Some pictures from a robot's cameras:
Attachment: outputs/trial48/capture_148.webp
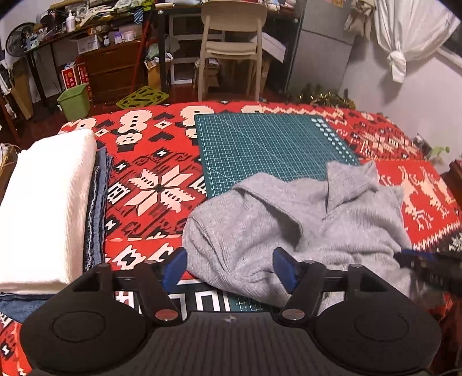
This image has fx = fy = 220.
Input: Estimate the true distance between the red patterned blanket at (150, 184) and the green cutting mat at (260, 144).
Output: Approx. 19.1 centimeters.
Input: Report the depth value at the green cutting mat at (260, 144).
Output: Approx. 35.6 centimeters.
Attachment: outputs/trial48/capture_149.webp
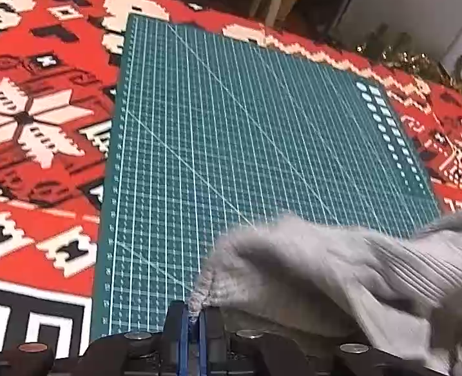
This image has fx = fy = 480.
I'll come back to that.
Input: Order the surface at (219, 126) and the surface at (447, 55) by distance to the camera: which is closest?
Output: The surface at (219, 126).
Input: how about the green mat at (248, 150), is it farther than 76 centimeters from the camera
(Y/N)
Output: N.
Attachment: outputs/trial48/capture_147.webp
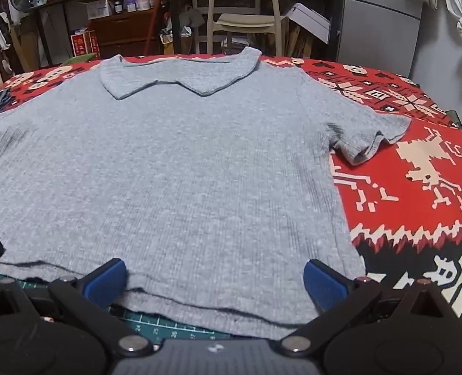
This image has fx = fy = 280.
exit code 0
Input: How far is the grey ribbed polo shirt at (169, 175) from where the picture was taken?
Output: Approx. 21.5 centimeters.
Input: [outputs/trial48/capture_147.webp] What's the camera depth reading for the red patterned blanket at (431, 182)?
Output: Approx. 21.6 centimeters.
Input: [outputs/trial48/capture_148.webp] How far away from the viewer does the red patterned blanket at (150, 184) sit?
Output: Approx. 28.3 centimeters.
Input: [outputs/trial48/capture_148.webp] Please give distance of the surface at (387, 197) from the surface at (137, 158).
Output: Approx. 38.3 centimeters.
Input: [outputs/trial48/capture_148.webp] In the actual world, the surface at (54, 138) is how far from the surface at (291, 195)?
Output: Approx. 32.7 centimeters.
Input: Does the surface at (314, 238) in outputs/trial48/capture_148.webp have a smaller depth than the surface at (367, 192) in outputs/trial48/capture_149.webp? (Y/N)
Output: Y.
